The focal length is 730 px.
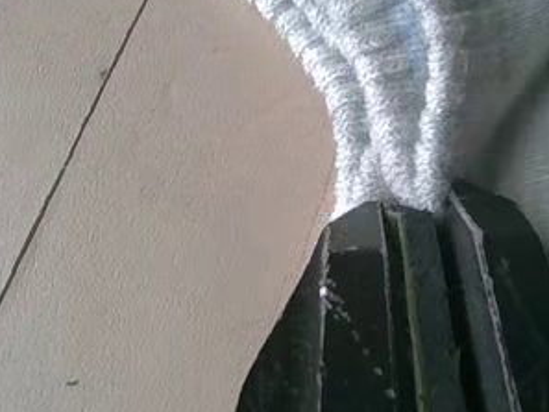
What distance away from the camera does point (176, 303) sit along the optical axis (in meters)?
0.111

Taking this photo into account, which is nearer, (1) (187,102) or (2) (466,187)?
(2) (466,187)

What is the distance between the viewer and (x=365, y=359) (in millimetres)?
62

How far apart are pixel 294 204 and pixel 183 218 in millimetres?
17

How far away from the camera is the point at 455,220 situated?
84mm

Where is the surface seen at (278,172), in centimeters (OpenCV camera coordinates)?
(0.1, -0.5, 11.5)

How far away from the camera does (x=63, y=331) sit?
0.363 feet

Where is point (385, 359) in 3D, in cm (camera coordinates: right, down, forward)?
(0.9, 1.3, 6.2)

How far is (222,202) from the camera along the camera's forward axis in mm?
115

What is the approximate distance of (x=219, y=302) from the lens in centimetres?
11.1

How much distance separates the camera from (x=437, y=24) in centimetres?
9.7

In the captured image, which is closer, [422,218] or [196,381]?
[422,218]

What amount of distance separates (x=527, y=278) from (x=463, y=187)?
0.027 m

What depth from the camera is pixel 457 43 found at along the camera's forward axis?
96 millimetres

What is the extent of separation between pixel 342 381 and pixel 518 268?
0.071ft

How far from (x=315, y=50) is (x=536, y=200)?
0.039m

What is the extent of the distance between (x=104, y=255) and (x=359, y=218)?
0.146ft

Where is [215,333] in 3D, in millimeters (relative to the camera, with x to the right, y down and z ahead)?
(-9, 19, 110)

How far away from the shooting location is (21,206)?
116 millimetres

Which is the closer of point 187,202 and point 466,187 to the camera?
point 466,187
